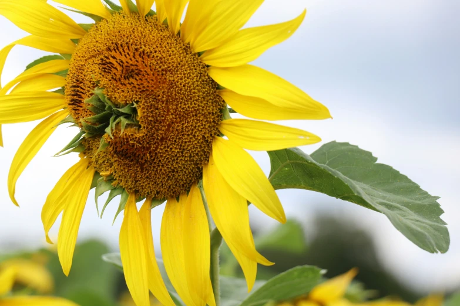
Operator: Sanity check: how long is the yellow petal seen at [232, 221] really?
a. 28.9 centimetres b. 4.4 centimetres c. 8.3 centimetres d. 15.4 centimetres
Robot: c
Operator: Check whether the width of the flower disc florets seen at [155, 98] is under 6.3 centimetres.
a. Yes b. No
Robot: b
Operator: Planning a pinch grasp on the green sepal seen at [86, 14]: how wide is it?
Robot: 1.1 centimetres
